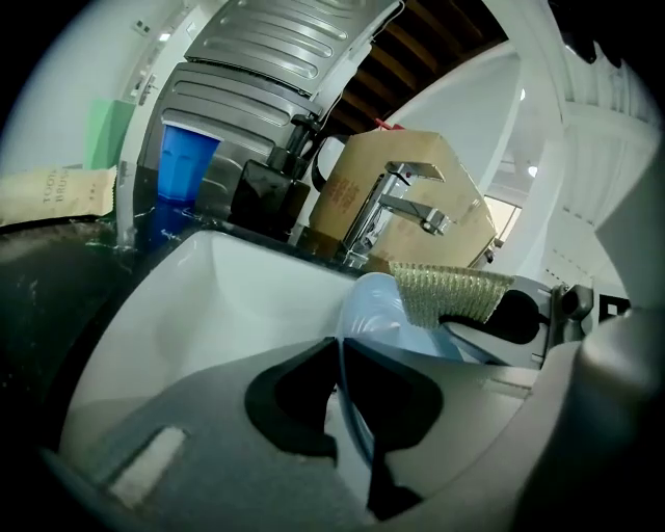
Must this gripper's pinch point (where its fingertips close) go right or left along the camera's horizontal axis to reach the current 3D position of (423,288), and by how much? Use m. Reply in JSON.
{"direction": "right", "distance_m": 0.067}

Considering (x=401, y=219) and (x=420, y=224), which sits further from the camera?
(x=401, y=219)

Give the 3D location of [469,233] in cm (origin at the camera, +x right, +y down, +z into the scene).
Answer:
(42.0, -9.1, 39.9)

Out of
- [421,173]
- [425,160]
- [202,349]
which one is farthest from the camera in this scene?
[425,160]

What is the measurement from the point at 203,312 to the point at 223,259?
0.064 m

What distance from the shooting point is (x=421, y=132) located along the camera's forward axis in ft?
0.840

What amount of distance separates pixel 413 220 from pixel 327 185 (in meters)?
0.551

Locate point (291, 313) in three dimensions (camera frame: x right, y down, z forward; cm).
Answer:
(-6.3, 7.5, 21.8)

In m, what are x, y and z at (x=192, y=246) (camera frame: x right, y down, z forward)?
(-0.133, -0.015, 0.117)

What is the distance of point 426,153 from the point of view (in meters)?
0.249

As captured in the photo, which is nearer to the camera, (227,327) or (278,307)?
(227,327)

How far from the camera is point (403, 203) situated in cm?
18.3

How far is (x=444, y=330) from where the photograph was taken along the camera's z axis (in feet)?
0.427

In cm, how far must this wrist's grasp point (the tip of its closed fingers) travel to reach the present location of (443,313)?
8.7

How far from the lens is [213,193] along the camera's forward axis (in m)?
0.390

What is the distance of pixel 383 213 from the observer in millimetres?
240

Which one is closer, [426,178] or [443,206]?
[426,178]

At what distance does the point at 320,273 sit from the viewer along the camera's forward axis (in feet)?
0.698

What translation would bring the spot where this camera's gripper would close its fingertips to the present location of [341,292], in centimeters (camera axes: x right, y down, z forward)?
(0.2, -0.7, 12.7)

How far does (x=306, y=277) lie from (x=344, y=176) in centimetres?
45.3

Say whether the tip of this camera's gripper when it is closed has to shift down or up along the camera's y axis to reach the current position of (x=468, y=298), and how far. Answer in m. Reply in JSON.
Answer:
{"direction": "up", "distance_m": 0.026}

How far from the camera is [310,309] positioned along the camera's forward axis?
227mm

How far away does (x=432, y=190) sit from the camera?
29.5 centimetres

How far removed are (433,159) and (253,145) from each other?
46.5cm

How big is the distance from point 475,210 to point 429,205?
0.191 meters

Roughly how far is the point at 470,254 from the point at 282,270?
0.623 metres

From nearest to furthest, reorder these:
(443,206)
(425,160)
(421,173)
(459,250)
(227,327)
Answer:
(227,327), (421,173), (425,160), (443,206), (459,250)
